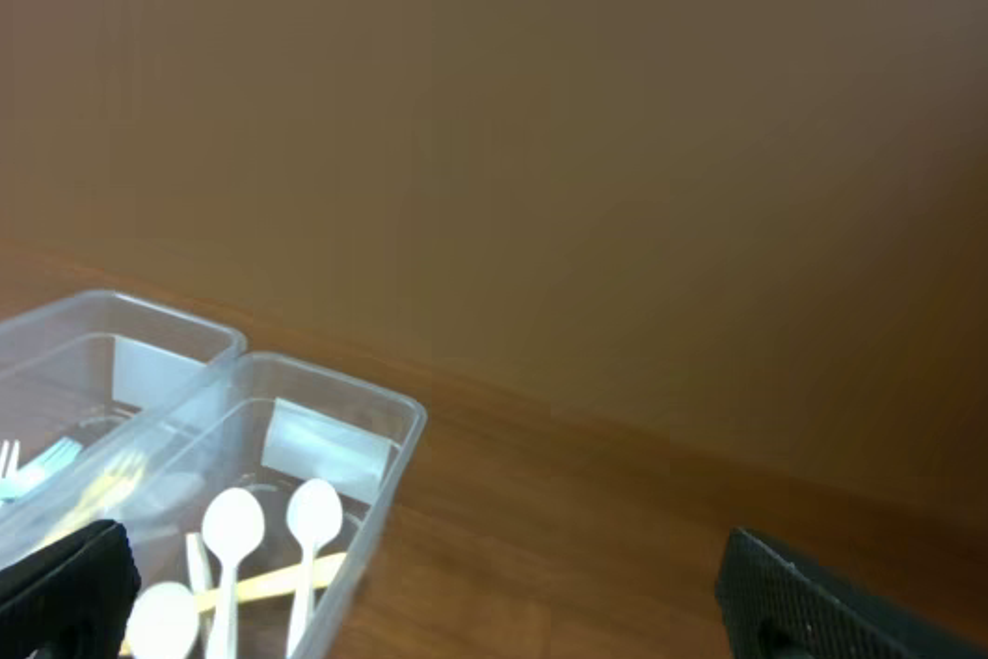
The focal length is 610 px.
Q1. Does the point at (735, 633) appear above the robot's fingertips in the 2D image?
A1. no

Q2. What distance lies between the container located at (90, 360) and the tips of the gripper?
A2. about 427 mm

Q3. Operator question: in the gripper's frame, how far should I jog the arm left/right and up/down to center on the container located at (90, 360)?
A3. left 250 mm, down 130 mm

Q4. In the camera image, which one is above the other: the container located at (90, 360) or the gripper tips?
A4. the container located at (90, 360)

